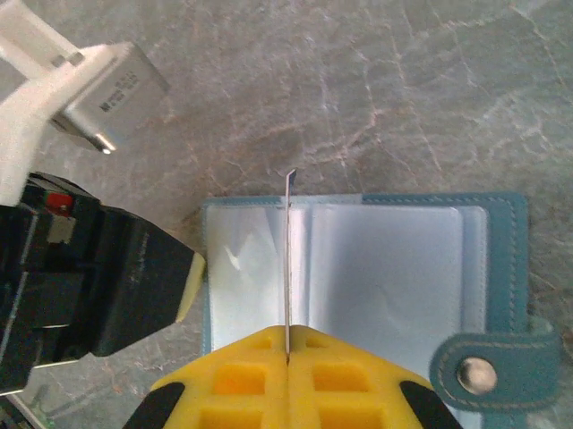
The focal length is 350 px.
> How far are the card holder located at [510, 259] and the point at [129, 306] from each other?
approx 14.8 cm
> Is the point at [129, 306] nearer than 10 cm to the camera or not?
Nope.
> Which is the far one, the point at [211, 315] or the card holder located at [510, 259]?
The point at [211, 315] is further.
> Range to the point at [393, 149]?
Estimated at 14.3 cm.
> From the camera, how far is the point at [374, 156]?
It's about 14.8 cm away.
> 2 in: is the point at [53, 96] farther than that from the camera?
Yep.
